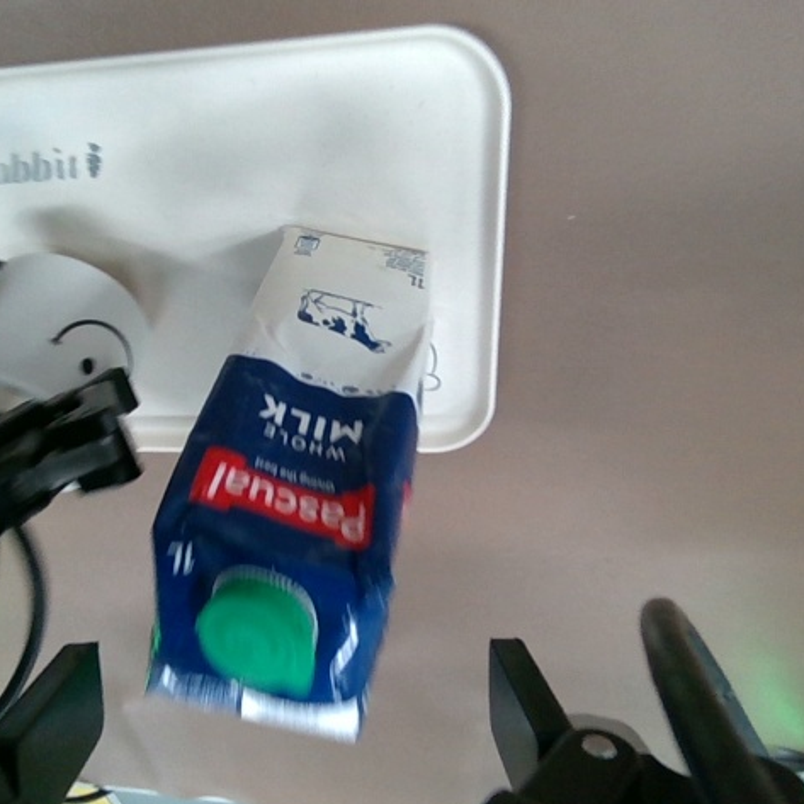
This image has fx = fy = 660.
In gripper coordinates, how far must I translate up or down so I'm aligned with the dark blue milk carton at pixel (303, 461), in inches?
Move the gripper 1.5 in up.

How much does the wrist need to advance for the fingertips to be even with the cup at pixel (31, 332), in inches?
Roughly 5.2 in.

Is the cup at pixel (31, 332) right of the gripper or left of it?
The cup at pixel (31, 332)? left.

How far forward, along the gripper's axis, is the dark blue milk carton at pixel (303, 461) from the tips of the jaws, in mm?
It's 51 mm.

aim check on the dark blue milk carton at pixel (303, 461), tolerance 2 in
Yes.

